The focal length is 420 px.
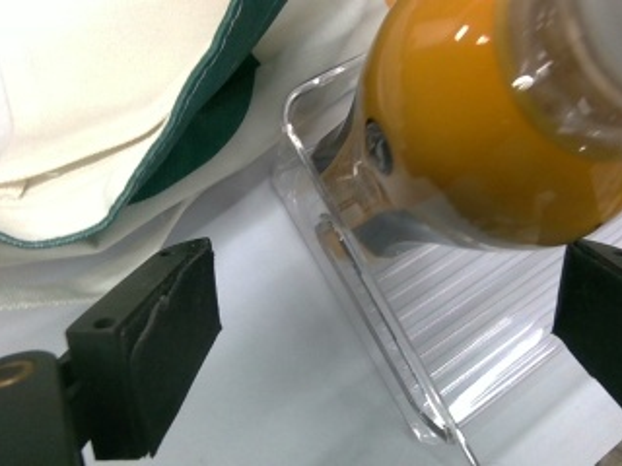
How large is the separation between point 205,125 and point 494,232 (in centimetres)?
11.1

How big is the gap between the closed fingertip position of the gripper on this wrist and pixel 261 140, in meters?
0.07

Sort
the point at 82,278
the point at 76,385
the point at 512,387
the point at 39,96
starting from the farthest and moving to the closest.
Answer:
the point at 512,387 > the point at 39,96 > the point at 82,278 > the point at 76,385

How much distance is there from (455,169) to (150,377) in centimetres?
6.1

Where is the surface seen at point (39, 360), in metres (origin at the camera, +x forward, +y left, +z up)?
(0.066, 0.040, -0.019)

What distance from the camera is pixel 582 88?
0.174 ft

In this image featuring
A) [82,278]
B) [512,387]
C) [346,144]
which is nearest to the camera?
[346,144]

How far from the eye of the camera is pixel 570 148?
0.06m

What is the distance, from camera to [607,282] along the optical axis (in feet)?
0.25

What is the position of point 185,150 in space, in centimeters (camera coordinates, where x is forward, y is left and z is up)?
(14.8, 4.3, 2.8)

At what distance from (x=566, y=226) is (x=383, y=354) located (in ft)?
0.46

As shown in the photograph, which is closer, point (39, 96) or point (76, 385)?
point (76, 385)

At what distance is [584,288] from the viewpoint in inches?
3.26

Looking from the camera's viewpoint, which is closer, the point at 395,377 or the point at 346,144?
the point at 346,144

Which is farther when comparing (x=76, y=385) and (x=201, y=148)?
(x=201, y=148)

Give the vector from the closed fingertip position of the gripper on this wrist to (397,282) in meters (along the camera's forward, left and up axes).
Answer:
(0.087, -0.023, -0.016)

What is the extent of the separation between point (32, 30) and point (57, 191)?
8.7 cm

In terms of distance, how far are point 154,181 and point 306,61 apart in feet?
0.23

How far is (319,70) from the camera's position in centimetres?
16.0

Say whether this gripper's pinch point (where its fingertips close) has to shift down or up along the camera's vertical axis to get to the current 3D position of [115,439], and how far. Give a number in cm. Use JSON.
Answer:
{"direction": "down", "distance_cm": 2.5}

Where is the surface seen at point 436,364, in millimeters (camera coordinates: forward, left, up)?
(199, -61, -63)

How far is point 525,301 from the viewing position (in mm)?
211

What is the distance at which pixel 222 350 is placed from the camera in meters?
0.18

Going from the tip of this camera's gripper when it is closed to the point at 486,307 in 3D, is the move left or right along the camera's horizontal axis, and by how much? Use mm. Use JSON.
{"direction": "right", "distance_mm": 71}

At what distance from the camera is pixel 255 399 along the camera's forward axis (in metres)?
0.18

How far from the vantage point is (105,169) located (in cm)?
14.3
